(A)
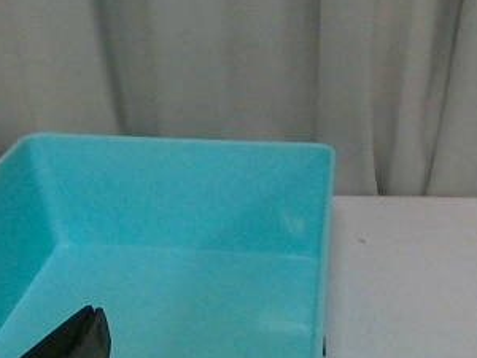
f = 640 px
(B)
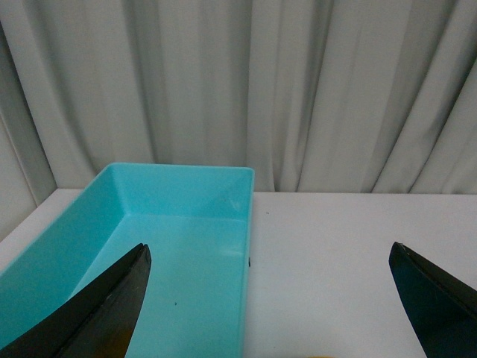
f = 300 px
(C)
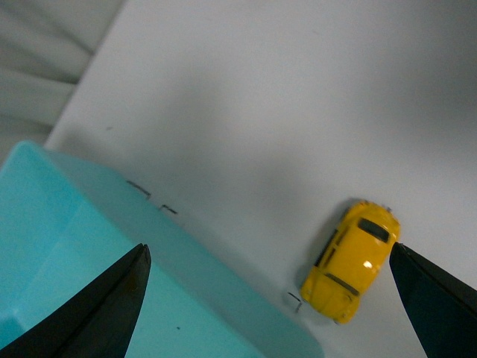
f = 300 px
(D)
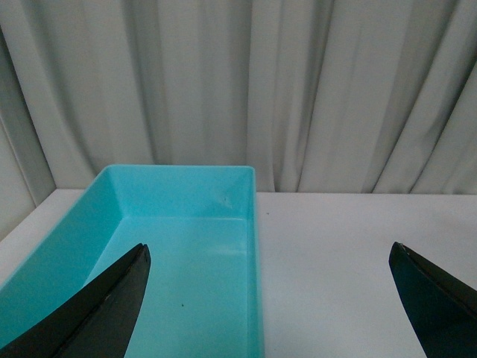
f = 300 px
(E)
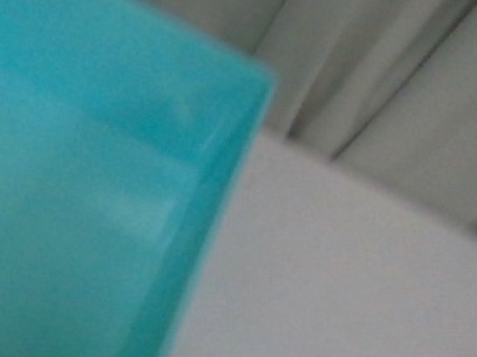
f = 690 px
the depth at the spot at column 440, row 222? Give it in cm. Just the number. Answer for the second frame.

52.9

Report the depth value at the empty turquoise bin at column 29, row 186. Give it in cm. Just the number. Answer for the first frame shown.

51.0

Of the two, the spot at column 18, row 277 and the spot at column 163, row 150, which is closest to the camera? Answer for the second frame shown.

spot at column 18, row 277

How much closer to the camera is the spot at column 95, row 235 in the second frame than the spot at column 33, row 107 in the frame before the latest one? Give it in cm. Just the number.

6.8

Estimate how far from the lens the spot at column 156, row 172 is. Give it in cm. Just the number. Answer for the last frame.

50.1

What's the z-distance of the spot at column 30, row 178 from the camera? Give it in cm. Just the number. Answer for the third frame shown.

27.2

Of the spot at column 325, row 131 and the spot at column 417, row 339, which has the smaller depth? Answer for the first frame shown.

spot at column 417, row 339

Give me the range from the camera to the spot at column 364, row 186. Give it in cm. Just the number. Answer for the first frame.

58.8

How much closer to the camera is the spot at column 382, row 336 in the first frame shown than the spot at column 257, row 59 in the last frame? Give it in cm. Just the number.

10.0

